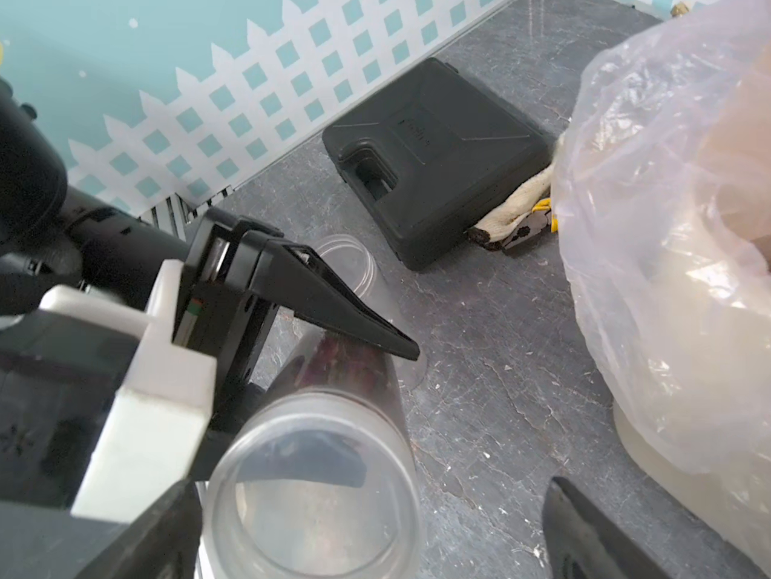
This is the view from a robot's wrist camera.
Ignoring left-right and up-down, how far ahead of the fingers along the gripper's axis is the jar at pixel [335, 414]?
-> 0.013 m
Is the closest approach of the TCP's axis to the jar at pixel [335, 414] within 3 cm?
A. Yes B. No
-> A.
